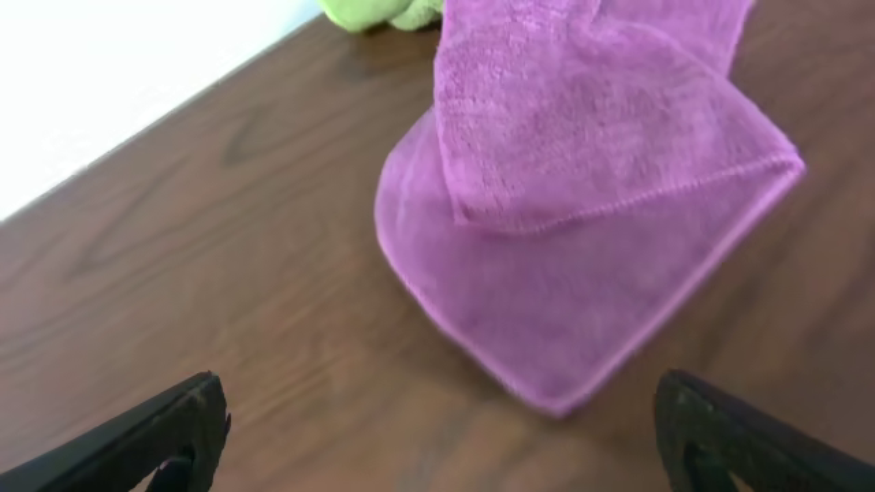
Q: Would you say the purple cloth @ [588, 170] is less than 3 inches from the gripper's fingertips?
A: no
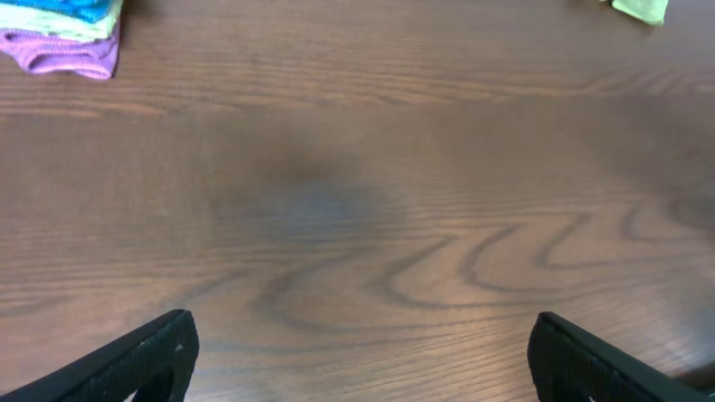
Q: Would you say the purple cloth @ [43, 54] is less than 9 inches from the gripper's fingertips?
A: no
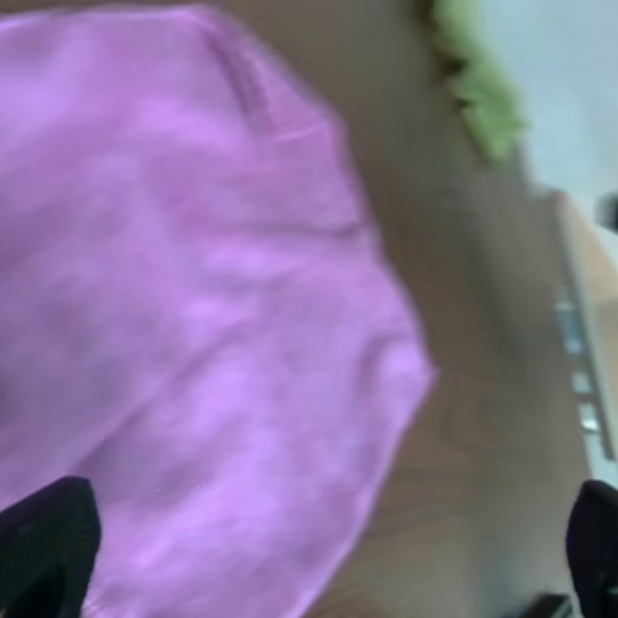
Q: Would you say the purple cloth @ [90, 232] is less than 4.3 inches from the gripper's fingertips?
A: no
